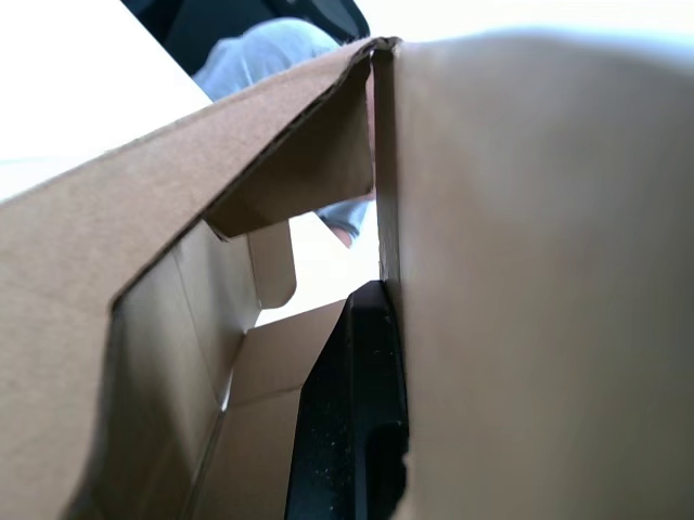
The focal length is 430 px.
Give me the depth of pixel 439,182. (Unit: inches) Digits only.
2.6

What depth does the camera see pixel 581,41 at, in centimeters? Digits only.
6.6

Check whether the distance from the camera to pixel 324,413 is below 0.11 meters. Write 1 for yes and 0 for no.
1

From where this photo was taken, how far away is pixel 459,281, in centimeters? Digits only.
6.3

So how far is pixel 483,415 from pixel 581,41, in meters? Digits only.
0.059

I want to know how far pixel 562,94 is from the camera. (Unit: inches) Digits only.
2.5

